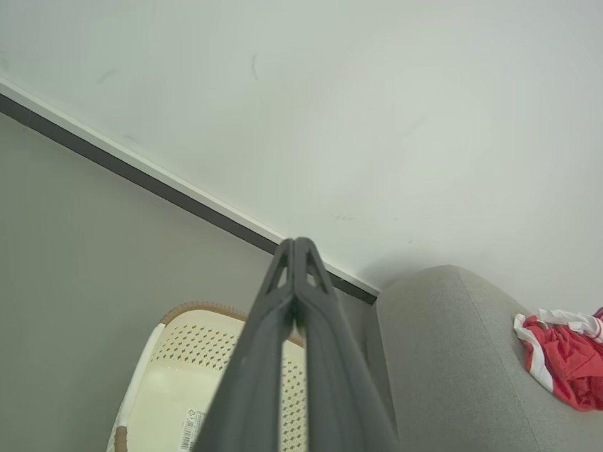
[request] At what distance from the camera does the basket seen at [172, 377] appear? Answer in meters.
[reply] 0.464 m
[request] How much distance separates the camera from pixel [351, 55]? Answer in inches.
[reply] 20.7 in
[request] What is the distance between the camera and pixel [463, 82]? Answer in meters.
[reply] 0.558 m
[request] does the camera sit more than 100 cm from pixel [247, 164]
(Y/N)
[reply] N
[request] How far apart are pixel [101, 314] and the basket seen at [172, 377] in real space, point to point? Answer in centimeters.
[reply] 14.9 cm
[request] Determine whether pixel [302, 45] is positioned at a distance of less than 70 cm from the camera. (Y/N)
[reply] Y
